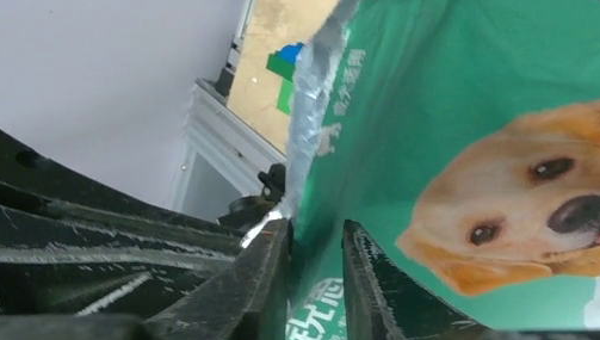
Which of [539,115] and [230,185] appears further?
[230,185]

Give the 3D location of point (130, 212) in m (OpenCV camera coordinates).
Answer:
(-0.049, 0.013, 0.153)

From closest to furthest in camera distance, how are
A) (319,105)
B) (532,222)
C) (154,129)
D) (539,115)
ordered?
1. (319,105)
2. (539,115)
3. (532,222)
4. (154,129)

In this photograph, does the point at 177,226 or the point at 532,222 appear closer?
the point at 177,226

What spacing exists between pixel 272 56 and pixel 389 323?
21.81 inches

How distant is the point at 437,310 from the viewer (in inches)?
3.25

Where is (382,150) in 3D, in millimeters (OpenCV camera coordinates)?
(23, -5, 143)

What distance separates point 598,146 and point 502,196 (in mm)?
32

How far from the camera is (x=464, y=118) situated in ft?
0.462

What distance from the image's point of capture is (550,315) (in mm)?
225

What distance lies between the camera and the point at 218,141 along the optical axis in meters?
0.741

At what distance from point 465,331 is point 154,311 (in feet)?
0.388

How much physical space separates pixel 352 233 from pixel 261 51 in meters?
0.568

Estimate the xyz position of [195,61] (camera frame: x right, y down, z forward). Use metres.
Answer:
(-0.145, -0.150, 0.723)

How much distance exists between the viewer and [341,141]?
0.124 meters

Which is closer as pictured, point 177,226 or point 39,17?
point 177,226

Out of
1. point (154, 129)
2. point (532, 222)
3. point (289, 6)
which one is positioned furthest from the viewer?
point (154, 129)

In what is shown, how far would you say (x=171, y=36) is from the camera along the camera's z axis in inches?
26.66

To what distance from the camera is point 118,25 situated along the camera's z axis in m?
0.621

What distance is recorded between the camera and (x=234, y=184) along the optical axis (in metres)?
0.727

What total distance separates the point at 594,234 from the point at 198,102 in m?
0.639

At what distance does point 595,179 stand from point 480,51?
0.073m

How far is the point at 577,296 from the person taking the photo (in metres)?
0.215
